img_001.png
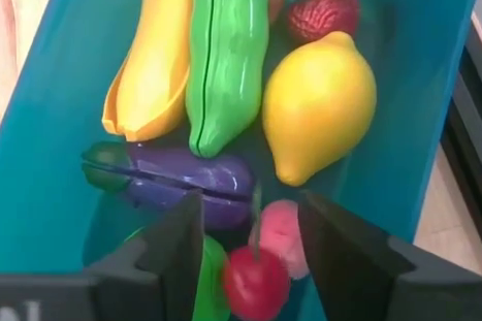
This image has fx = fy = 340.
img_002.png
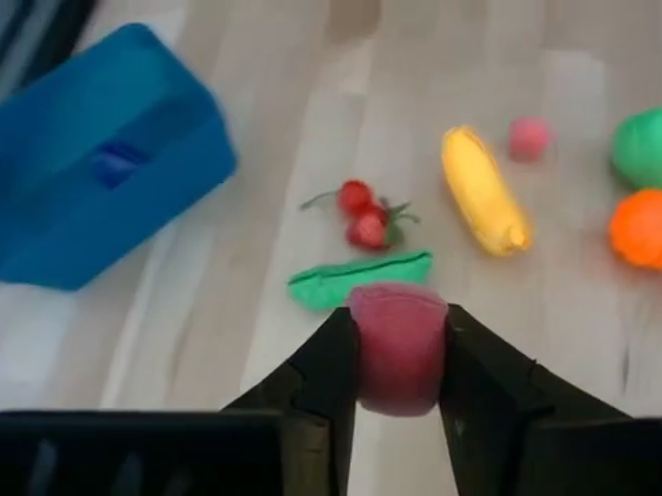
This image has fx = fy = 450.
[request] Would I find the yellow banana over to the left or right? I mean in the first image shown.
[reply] Left.
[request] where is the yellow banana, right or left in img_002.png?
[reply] Right.
